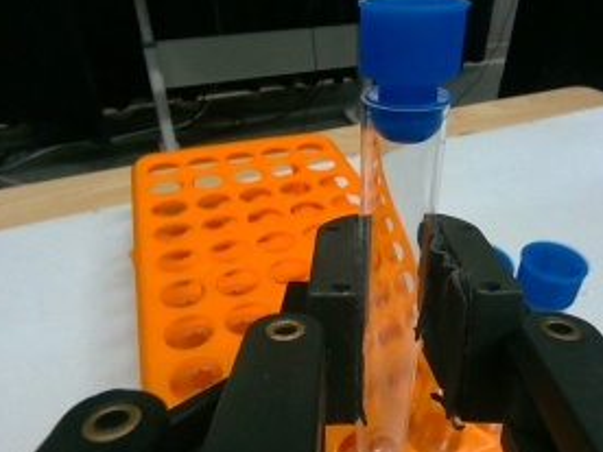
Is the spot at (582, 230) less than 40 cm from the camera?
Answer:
Yes.
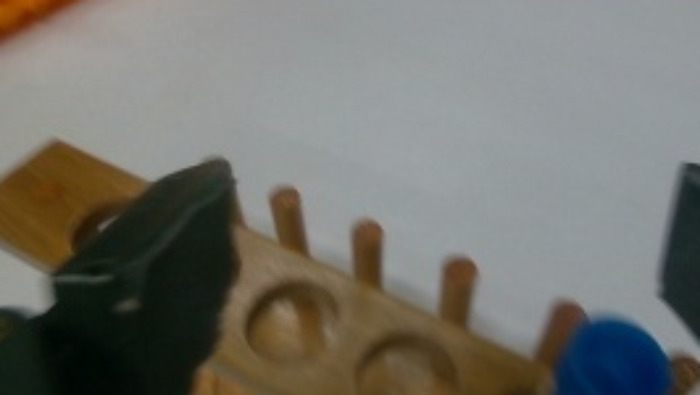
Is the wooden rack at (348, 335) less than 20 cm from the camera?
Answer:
Yes.
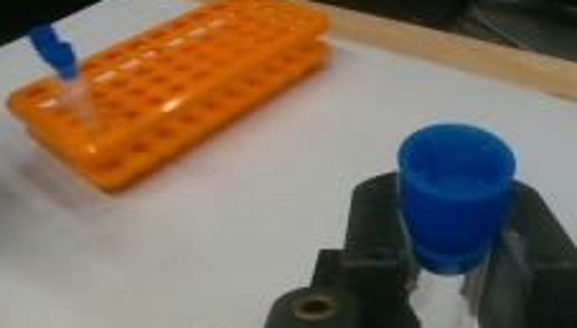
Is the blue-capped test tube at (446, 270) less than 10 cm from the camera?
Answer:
Yes.
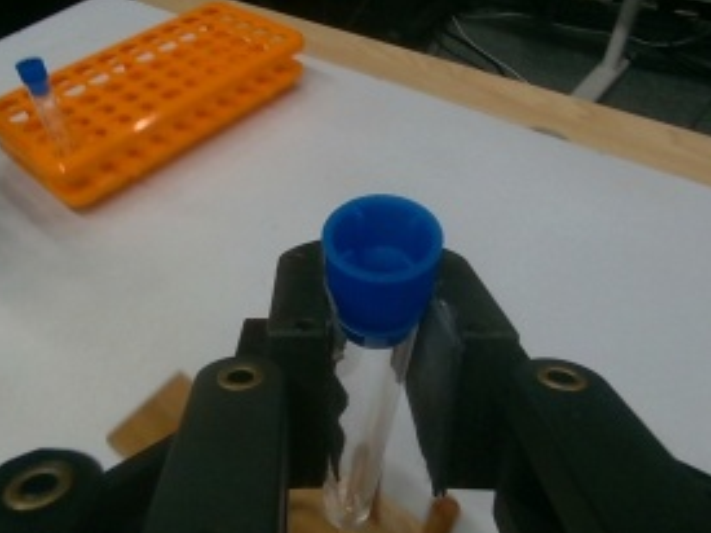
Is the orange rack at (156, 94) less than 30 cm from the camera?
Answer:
No.
